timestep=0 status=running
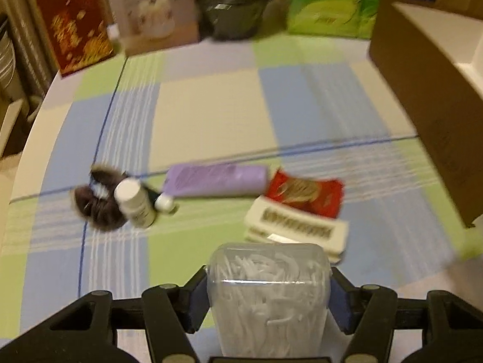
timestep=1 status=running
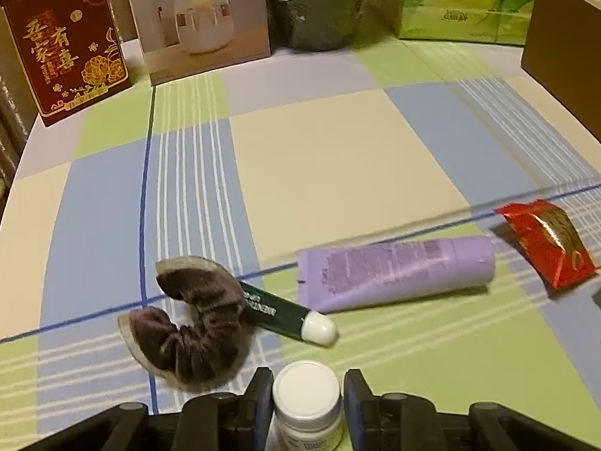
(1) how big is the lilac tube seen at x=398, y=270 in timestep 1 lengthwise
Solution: Around 11.0 cm long.
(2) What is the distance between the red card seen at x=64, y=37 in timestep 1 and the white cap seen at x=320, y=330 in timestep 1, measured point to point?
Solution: Straight line: 35.9 cm.
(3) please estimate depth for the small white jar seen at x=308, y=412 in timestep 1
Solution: The small white jar seen at x=308, y=412 in timestep 1 sits about 12.8 cm away.
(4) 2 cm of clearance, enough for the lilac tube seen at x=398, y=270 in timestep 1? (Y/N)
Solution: N.
